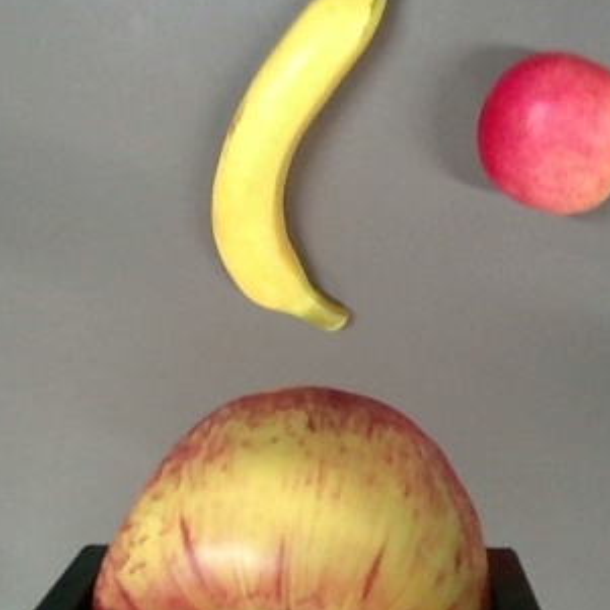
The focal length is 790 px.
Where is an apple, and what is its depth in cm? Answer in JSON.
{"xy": [292, 586], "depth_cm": 11.6}
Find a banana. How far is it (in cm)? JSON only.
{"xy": [311, 59], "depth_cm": 38.8}
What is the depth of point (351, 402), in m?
0.139
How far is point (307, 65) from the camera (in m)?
0.389
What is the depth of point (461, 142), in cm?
42.8
